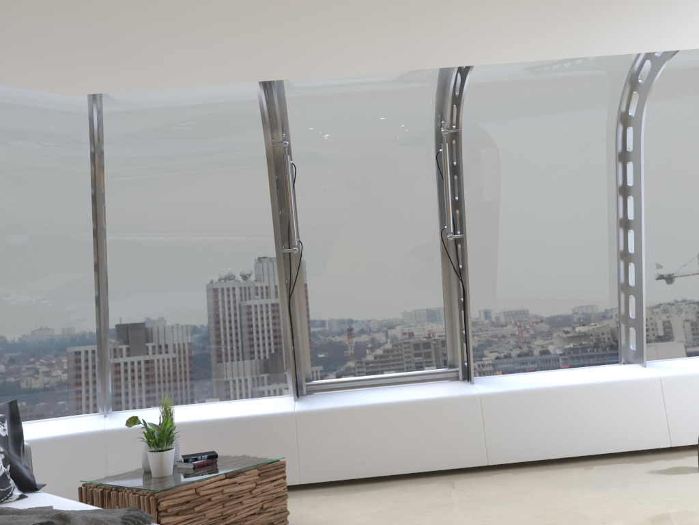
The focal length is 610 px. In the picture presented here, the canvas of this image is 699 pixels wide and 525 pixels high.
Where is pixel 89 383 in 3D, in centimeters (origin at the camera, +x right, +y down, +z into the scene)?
(-229, 107, 533)

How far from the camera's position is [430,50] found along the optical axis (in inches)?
151

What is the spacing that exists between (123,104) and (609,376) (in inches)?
182

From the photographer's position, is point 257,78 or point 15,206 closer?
point 257,78

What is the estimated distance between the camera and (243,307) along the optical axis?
538 cm

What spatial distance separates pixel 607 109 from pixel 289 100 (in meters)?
2.74

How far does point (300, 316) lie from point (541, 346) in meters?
2.23

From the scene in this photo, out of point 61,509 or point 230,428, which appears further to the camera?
point 230,428

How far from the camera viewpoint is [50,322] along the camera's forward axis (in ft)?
16.7

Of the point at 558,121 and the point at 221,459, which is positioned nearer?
the point at 221,459

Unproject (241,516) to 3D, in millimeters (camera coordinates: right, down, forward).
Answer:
(-652, 1528, 3648)

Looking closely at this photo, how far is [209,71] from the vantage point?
3845 mm

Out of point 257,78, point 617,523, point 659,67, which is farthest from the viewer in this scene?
point 659,67

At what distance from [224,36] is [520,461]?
391cm

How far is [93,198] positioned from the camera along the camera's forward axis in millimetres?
5145

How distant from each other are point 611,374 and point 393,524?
101 inches

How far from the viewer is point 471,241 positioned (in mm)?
5404

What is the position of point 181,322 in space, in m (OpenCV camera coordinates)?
(-1.49, 0.53, 5.37)

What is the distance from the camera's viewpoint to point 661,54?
193 inches

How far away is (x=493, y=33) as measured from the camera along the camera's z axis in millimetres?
3703

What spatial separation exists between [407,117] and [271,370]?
8.32 feet

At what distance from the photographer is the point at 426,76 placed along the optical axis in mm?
4860

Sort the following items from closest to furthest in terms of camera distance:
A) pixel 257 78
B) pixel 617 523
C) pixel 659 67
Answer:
pixel 617 523 < pixel 257 78 < pixel 659 67
